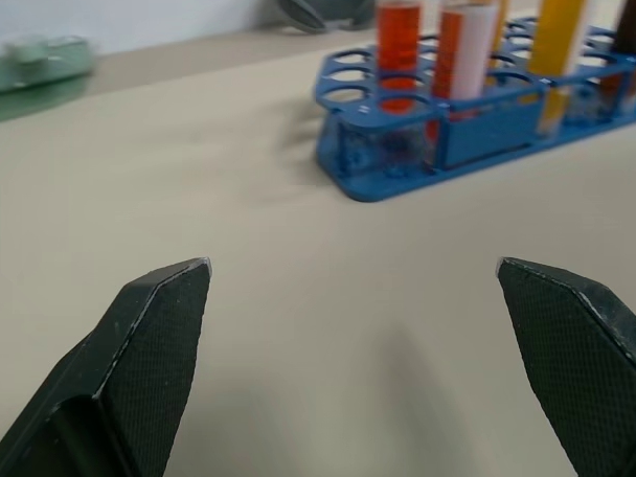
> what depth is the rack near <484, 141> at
Approximately 9.4 inches.
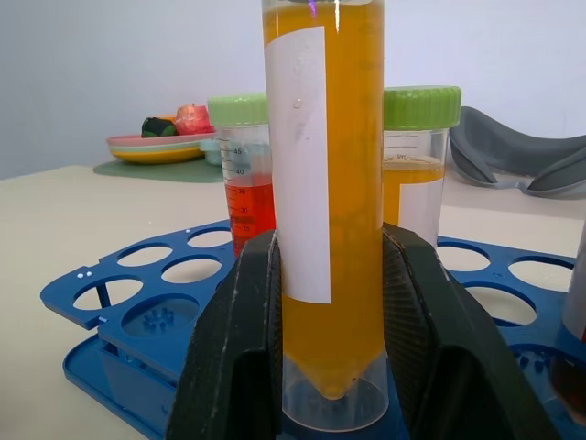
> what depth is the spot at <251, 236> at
Approximately 6.6 inches.
